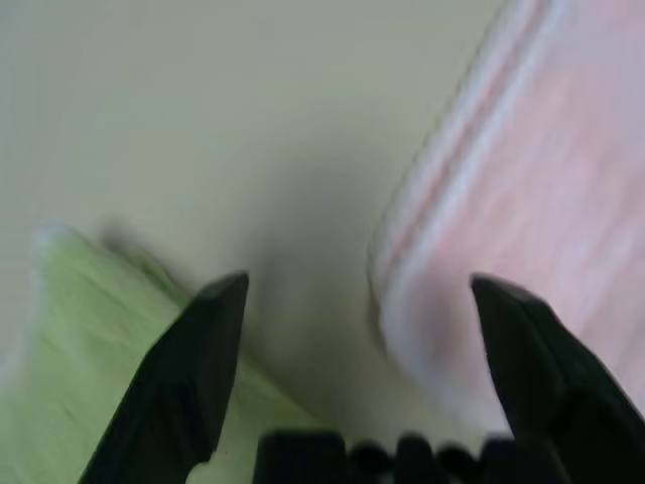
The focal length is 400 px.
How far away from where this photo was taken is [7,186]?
270 millimetres

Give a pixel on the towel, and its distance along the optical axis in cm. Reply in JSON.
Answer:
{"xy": [524, 180], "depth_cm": 18.2}

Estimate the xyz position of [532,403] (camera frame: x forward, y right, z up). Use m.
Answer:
(0.082, 0.044, -0.033)

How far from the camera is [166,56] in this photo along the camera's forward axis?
250 millimetres

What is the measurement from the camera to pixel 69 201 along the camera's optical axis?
25.4cm

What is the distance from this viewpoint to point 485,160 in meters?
0.188

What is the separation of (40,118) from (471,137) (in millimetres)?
282

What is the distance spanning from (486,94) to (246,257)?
0.148 meters

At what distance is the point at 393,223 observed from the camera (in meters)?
0.196

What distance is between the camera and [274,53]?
0.230 m

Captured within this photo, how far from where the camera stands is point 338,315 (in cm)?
19.7

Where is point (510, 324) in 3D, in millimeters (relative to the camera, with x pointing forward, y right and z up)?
(95, 45, -19)

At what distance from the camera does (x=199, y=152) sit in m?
0.233

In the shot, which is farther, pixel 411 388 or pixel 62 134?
pixel 62 134

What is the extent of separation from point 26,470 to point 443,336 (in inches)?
7.99

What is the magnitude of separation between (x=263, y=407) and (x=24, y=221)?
0.214m

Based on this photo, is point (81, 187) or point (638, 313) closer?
point (638, 313)

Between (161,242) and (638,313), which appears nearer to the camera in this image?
(638,313)
